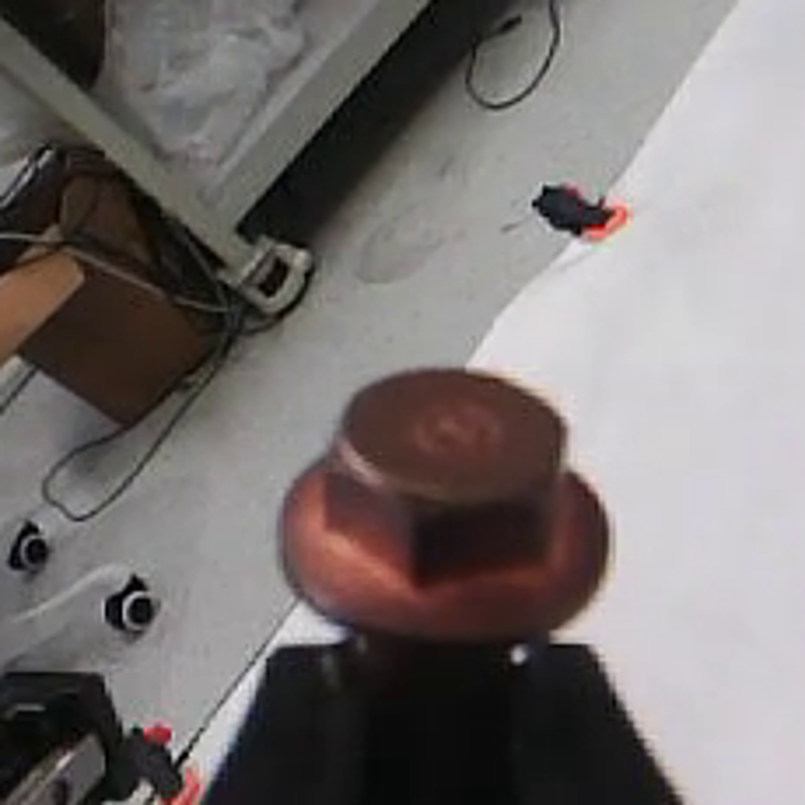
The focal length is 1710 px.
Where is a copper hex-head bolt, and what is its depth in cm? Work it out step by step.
Location: (446, 526)
Opposite edges: (285, 507), (600, 507)
Apparent size = 600 − 285 = 315 px
Real size ≈ 1.8 cm
Depth = focal length × real size / apparent size = 1710 × 1.8 / 315 = 9.8 cm
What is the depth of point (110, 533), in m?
2.58
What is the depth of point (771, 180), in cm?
70.5
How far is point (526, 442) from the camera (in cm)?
9.7
